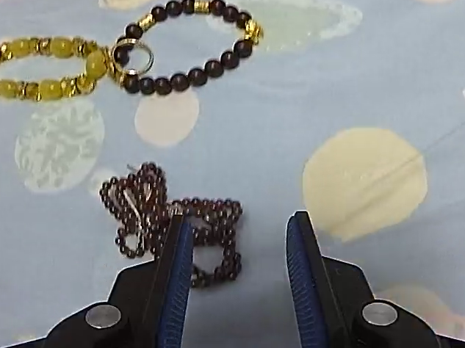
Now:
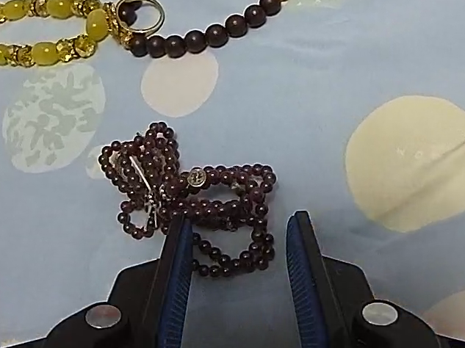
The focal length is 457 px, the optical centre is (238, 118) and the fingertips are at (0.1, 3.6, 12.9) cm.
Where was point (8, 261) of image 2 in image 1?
[22, 271]
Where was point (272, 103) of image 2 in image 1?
[244, 136]
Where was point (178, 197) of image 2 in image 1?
[162, 224]
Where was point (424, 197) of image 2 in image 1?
[365, 213]
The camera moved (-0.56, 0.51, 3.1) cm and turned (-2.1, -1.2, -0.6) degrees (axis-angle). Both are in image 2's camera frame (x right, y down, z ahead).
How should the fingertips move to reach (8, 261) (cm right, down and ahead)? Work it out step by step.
In image 1: (22, 271)
Lens distortion: noticeable, but triangulation still works here
Without the rotation = (22, 271) rotated by (2.1, 1.2, 0.6) degrees = (34, 249)
Disparity in x = 34 − 8 = 26 px
Pixels from centre = 34 − 238 = -204 px
Depth = (focal length × move right − pixels from centre × move ahead) ÷ disparity = (457 × (-0.56) − (-204) × 3.1) ÷ 26 = (-255.92 − (-632.4)) ÷ 26 = 376.48 ÷ 26 = 14.5 cm
Right of the camera ≈ -8.4 cm
Down from the camera ≈ 5.2 cm
From the fingertips = (right, down, depth) − fingertips = (-8.4, 5.2, 14.5) − (0.1, 3.6, 12.9) = (-8.5, 1.6, 1.6) cm
Is that point where the fingertips would close? no
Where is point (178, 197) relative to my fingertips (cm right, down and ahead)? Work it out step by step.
In image 1: (162, 224)
Lens distortion: small
Without the rotation = (162, 224) rotated by (2.1, 1.2, 0.6) degrees = (171, 205)
Disparity in y = 205 − 197 = 8 px, too small to triangulate
Estimated depth ≈ 13.6 cm
Right of the camera = (x − centre x) × depth ÷ focal length = (178 − 238) × 13.6 ÷ 457 = -1.8 cm
Down from the camera = (y − centre y) × depth ÷ focal length = (197 − 118) × 13.6 ÷ 457 = 2.4 cm
From the fingertips = (right, down, depth) − fingertips = (-1.8, 2.4, 13.6) − (0.1, 3.6, 12.9) = (-1.9, -1.2, 0.7) cm
Is that point where the fingertips would close? maybe
